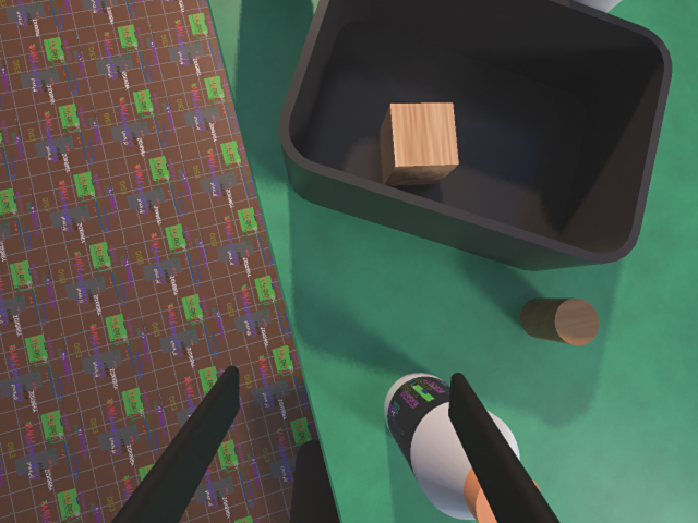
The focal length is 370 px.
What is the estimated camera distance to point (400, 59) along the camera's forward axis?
312 mm

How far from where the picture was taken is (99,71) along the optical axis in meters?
0.925

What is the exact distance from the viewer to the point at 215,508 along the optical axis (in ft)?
2.807

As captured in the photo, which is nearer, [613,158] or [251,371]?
[613,158]

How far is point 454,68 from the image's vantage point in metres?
0.316

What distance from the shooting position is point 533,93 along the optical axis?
1.053 feet

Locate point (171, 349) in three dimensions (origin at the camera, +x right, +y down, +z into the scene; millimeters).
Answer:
(-425, 211, 879)

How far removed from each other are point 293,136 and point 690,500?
16.99 inches

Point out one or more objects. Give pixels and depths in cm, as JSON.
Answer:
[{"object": "cylinder", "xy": [560, 319], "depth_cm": 26.1}, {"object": "bin", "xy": [517, 114], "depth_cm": 31.7}, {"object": "cube", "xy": [418, 144], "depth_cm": 25.8}, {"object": "bottle", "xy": [437, 446], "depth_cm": 18.7}]

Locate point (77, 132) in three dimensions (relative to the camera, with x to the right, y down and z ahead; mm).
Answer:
(-670, -319, 906)

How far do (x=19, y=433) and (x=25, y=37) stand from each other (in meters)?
0.955

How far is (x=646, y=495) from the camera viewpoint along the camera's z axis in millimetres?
300

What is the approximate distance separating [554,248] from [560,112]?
0.162 metres

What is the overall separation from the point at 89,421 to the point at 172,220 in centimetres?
50.2

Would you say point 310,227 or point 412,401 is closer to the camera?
point 412,401

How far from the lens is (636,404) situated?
1.005 feet

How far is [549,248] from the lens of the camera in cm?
23.3
